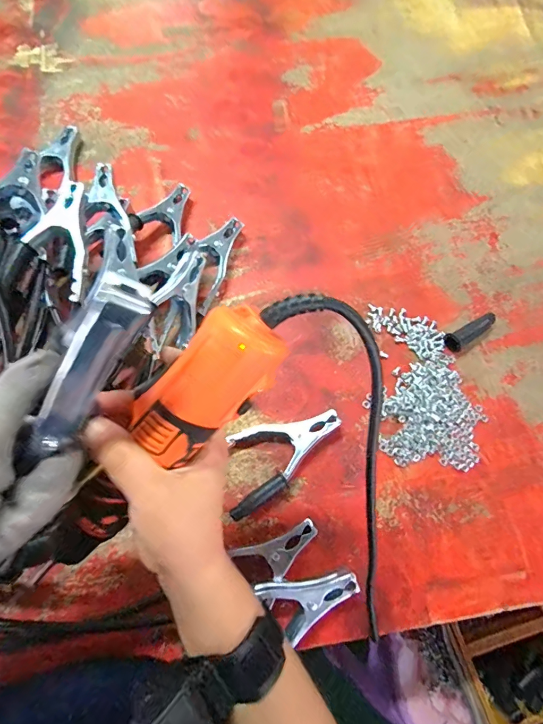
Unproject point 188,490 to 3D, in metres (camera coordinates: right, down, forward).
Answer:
(-0.049, 0.075, 0.233)

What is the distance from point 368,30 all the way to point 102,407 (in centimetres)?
70.4

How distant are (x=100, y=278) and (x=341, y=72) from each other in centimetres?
49.0

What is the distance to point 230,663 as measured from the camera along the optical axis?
241mm

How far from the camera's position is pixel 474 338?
0.462 meters

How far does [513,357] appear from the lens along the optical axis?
458 millimetres

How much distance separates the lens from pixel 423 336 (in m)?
0.458

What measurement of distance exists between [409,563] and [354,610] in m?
0.069

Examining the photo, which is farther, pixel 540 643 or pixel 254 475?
pixel 540 643

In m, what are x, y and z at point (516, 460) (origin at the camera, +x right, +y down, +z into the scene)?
(0.259, 0.104, 0.420)

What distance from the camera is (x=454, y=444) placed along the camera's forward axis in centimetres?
42.2

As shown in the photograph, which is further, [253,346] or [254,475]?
[254,475]

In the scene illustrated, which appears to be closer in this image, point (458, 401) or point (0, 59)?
point (458, 401)

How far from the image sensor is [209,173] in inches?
21.44

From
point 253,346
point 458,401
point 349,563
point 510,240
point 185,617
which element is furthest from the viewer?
point 510,240

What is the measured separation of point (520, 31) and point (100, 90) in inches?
25.83

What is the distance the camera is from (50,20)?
0.639 meters

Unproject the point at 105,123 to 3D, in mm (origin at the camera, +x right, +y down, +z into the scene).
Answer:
(-238, -342, 568)

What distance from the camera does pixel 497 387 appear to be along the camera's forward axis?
0.446m

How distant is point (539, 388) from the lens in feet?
1.469

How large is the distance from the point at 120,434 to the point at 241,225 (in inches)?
13.65

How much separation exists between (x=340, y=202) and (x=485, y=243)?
0.629 feet

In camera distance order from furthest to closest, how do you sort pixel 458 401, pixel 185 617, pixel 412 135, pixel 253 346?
pixel 412 135
pixel 458 401
pixel 185 617
pixel 253 346
